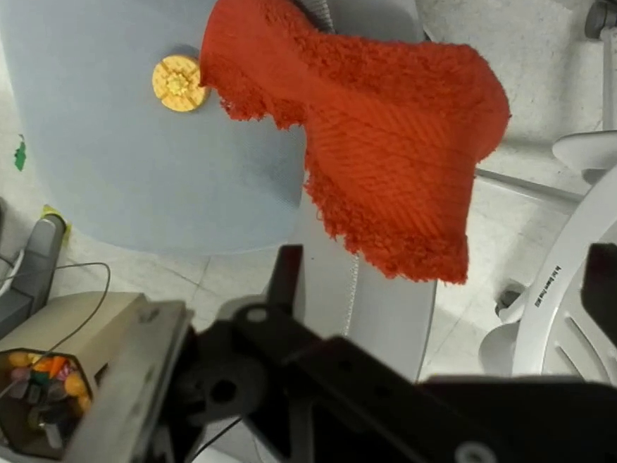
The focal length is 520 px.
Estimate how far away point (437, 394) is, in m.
0.087
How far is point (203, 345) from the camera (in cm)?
11.1
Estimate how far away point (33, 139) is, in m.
0.758
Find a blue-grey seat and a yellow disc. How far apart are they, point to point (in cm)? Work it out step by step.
Blue-grey seat: at (137, 160), depth ≈ 73.5 cm
Yellow disc: at (179, 83), depth ≈ 67.0 cm
Gap in the image plane ≈ 12.4 cm
Depth gap = 73.5 - 67.0 = 6.5 cm
Straight-line distance = sqrt(gap in the image plane^2 + depth gap^2) = sqrt(12.4^2 + 6.5^2) = 14.0 cm
